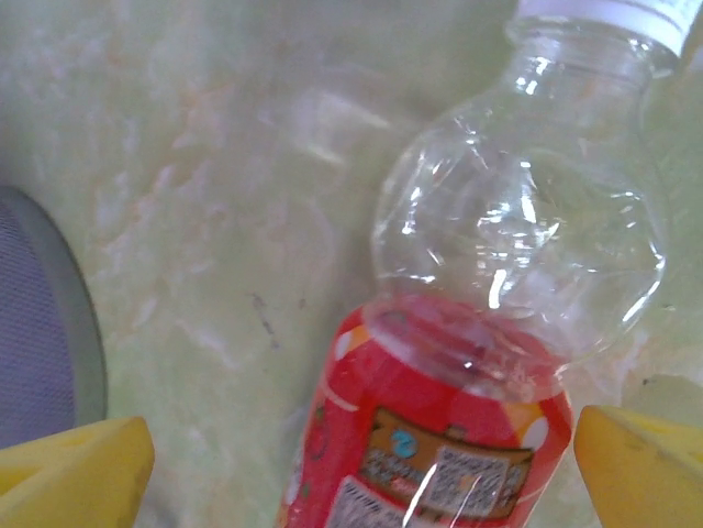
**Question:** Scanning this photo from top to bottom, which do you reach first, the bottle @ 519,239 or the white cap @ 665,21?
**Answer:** the white cap

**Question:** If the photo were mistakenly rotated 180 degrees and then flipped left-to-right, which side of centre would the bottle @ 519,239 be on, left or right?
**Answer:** right

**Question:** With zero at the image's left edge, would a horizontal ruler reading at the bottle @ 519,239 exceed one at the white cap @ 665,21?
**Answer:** no

